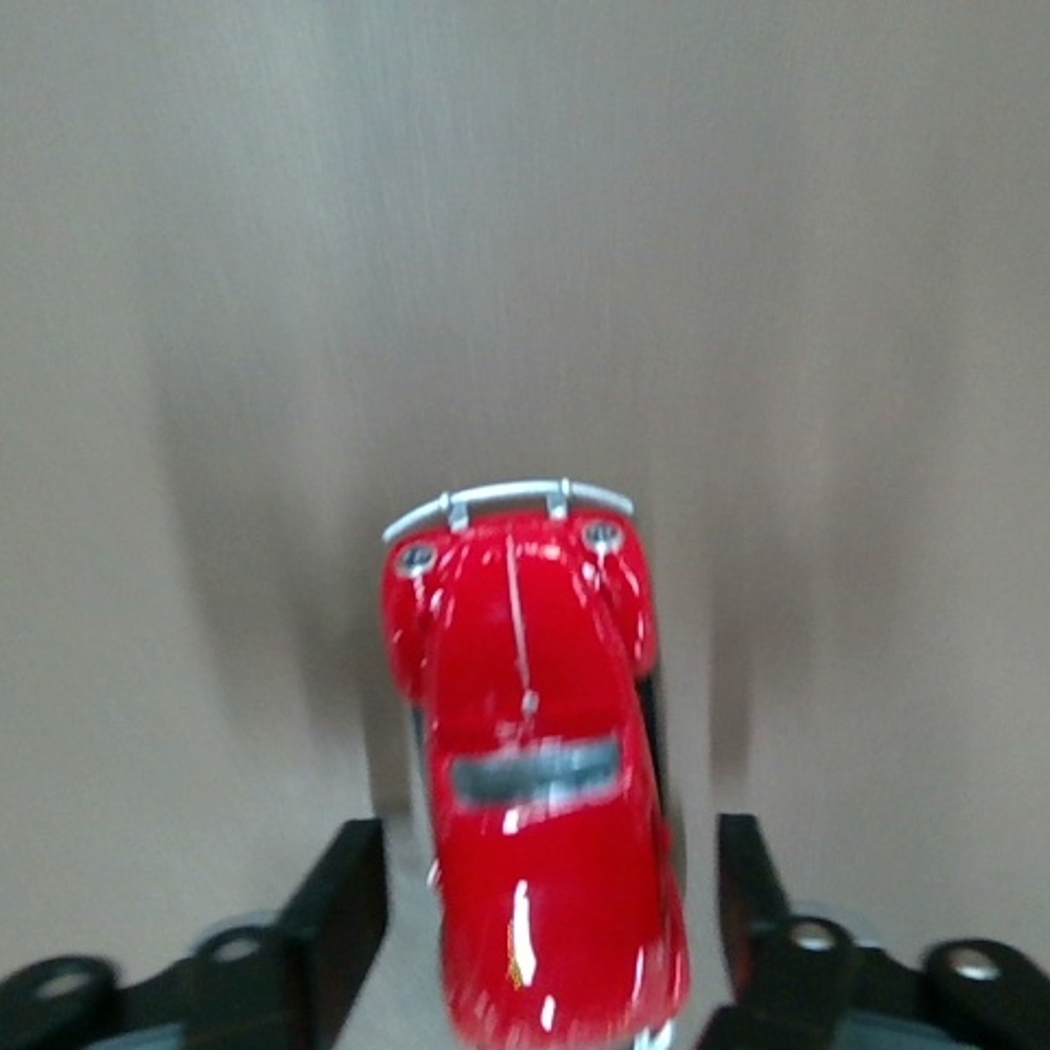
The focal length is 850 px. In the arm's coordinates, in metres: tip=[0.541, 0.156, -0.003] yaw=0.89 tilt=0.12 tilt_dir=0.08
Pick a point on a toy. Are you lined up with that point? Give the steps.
Toy: at (534, 766)
Going straight down, the gripper lands at: (553, 855)
Offset right in the picture ≈ -0.003 m
Offset up in the picture ≈ 0.034 m
Picture right, in the arm's axes = (cos(yaw), sin(yaw)) = (cos(0.89), sin(0.89)) = (0.629, 0.777)
Picture up, in the arm's axes = (-sin(yaw), cos(yaw)) = (-0.777, 0.629)
Move = offset right × picture right + offset up × picture up = -0.003 × (0.629, 0.777) + 0.034 × (-0.777, 0.629) = (-0.028, 0.019) m
Target = tip + move = (0.541, 0.156) + (-0.028, 0.019) = (0.513, 0.175) m
Length of the move = √((-0.028)² + 0.019²) = 0.034 m
Lined up (within 0.02 m)? 0.034 ≥ 0.02, so no
